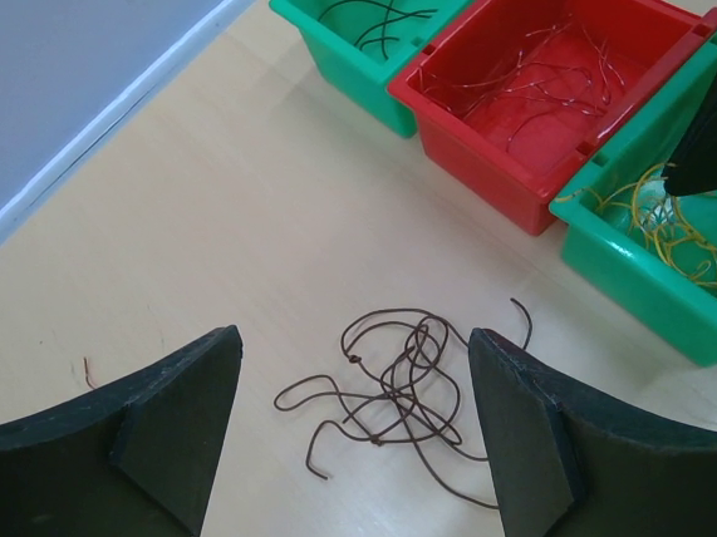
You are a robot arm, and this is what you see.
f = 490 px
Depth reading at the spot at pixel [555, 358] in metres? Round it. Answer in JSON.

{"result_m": 0.29}

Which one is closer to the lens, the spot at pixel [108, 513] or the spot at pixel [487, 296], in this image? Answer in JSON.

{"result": "spot at pixel [108, 513]"}

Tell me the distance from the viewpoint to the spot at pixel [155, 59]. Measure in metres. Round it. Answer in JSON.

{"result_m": 0.47}

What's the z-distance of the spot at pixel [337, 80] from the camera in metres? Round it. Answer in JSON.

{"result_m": 0.38}

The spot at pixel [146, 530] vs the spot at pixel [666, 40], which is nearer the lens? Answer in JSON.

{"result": "spot at pixel [146, 530]"}

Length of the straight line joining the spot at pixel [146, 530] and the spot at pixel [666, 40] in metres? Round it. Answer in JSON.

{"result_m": 0.37}

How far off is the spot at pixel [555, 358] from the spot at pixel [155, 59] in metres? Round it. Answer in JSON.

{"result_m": 0.44}

